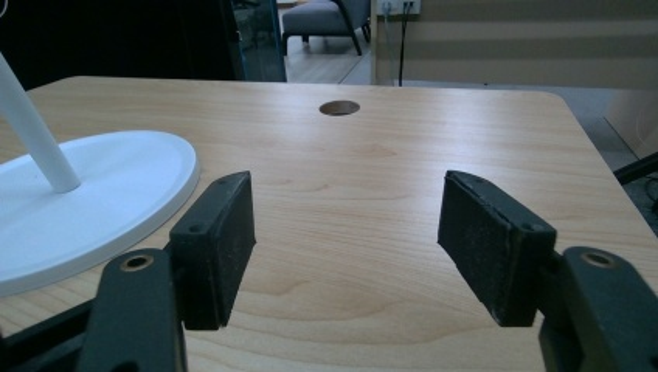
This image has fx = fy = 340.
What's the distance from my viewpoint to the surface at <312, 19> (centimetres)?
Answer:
Its depth is about 309.6 cm.
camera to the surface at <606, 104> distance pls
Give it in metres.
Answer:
Somewhere near 1.858 m.
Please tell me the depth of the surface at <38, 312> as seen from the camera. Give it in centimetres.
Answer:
Estimated at 19.1 cm.
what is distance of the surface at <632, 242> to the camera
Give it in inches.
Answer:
8.0 in from the camera.
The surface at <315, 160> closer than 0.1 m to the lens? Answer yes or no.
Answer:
no
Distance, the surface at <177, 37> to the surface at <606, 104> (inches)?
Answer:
I'd say 86.9 in.
